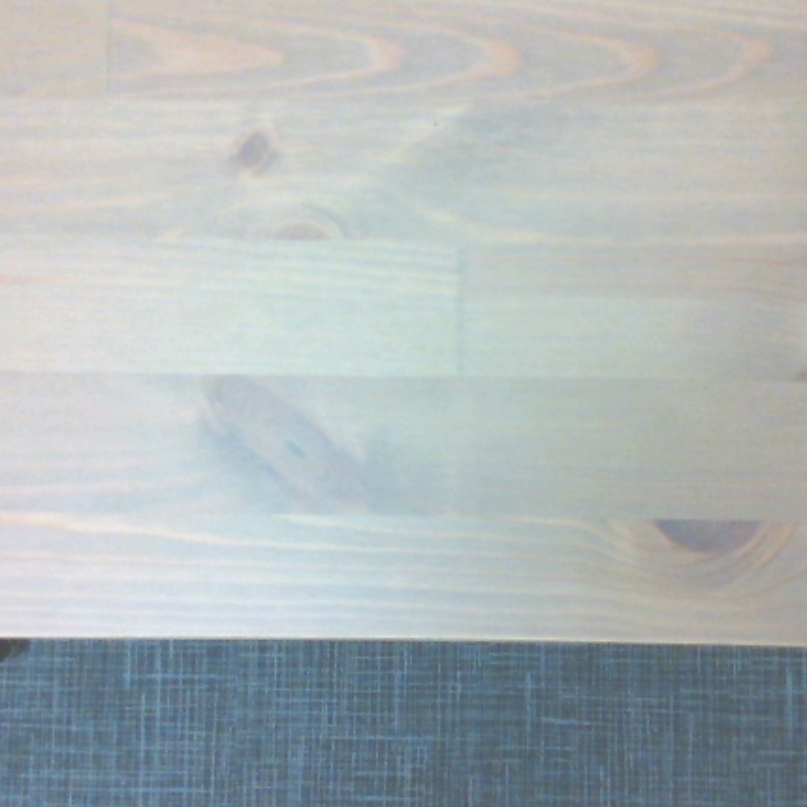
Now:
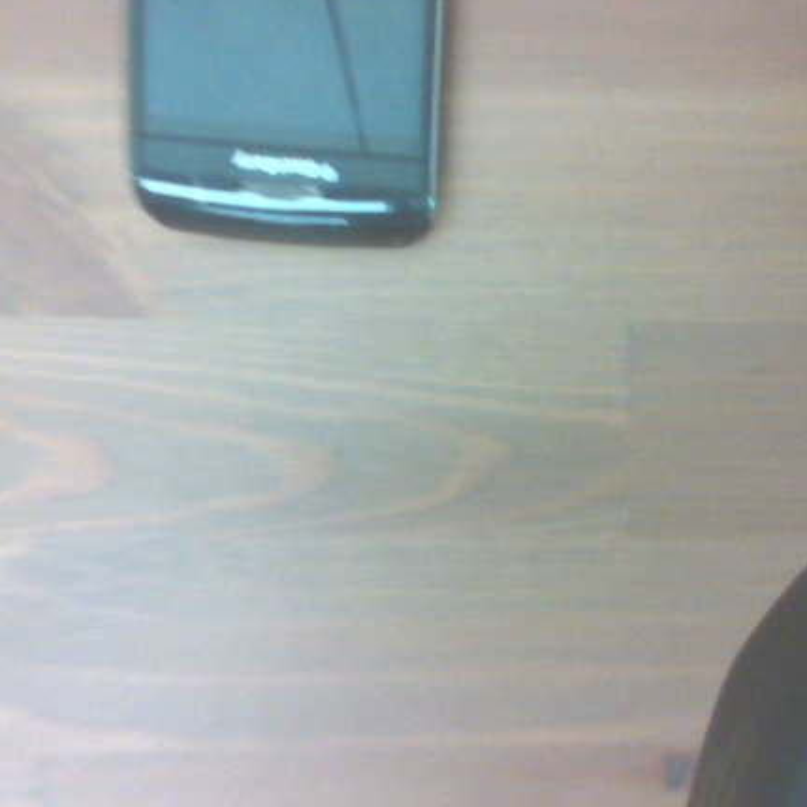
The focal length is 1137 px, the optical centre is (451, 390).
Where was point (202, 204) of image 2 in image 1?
out of view
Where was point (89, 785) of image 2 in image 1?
[494, 266]
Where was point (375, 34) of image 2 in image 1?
out of view
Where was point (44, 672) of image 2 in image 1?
[471, 191]
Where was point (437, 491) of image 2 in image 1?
[722, 79]
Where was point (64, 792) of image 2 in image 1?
[478, 271]
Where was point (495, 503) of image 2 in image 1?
[759, 87]
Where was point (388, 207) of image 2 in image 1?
out of view
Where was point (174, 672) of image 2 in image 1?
[551, 194]
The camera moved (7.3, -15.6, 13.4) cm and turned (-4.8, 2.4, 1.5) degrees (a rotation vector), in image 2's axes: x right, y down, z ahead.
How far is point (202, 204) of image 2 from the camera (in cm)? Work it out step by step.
Same point in image 1: out of view, so can't triangulate
Estimated depth ~ 21.5 cm
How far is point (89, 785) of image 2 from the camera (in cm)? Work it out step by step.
Same point in image 1: (494, 266)
Lens distortion: small
With the camera's turn undone = (494, 266) rotated by (4.8, -2.4, -1.5) degrees = (442, 168)
Parallax in y = 168 - 785 = -617 px
Pixels from centre = 168 - 390 = -222 px
Depth = (focal length * move down - pixels from centre * move ahead) / parallax = (1137 * (-15.6) - (-222) * 13.4) / (-617) = (-17737.2 - (-2974.8)) / (-617) = -14762.4 / (-617) = 23.9 cm
